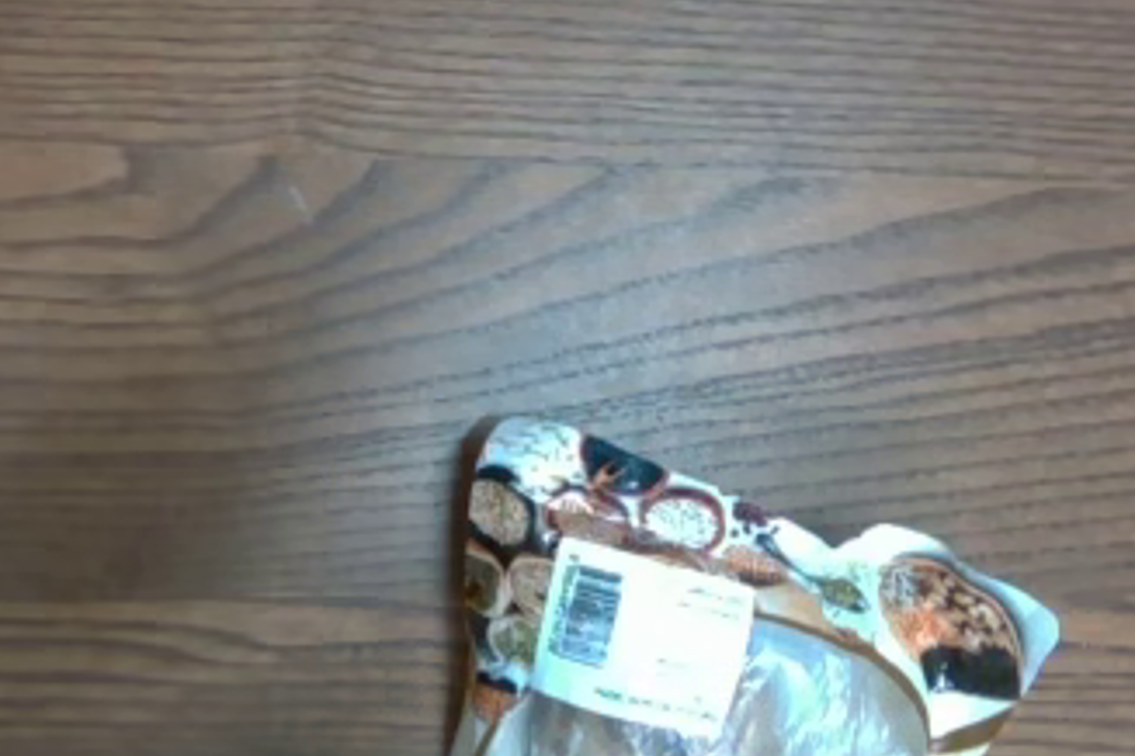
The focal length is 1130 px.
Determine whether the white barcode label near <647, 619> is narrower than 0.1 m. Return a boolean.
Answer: True
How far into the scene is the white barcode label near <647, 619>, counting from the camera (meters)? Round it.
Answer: 0.27 m.
